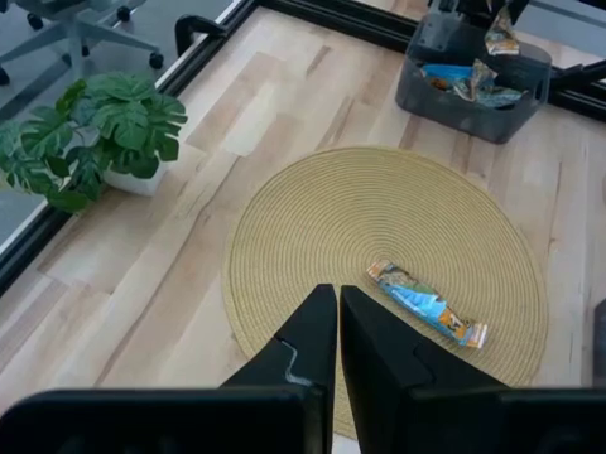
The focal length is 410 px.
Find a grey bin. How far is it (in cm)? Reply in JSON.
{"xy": [446, 43], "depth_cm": 63.8}
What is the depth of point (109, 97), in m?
0.39
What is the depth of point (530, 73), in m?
0.60
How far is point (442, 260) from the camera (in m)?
0.48
